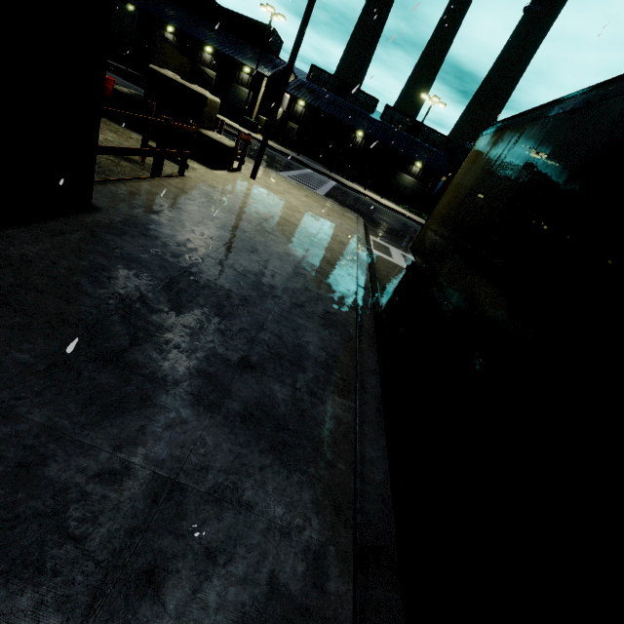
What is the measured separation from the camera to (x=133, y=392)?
2318 millimetres

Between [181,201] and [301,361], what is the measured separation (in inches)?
179

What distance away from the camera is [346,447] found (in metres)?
2.77

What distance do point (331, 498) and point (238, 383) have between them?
1.21 metres

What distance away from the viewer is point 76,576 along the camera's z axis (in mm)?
1435

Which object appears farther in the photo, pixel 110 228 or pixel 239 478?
pixel 110 228

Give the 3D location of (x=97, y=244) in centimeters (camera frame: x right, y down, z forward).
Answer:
(-255, -80, 370)

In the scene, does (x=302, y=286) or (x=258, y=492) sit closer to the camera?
(x=258, y=492)

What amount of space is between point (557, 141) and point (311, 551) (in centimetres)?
467

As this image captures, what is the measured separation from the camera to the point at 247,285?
176 inches

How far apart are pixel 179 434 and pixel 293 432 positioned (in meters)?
0.91

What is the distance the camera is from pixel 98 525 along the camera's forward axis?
1.62m

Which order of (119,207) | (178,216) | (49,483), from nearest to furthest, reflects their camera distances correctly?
(49,483) → (119,207) → (178,216)

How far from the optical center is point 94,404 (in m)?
2.12

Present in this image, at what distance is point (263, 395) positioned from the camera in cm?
286

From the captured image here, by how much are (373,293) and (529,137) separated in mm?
3847

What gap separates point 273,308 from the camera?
4238 mm

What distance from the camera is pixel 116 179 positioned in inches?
219

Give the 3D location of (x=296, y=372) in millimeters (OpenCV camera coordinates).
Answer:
(-161, 650, 3326)

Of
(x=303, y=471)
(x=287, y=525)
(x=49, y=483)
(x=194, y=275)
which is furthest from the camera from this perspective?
(x=194, y=275)

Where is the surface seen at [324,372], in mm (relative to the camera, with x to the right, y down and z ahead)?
(138, 690, 3533)

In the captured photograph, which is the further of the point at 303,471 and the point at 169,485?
the point at 303,471

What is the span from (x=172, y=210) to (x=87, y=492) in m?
4.96
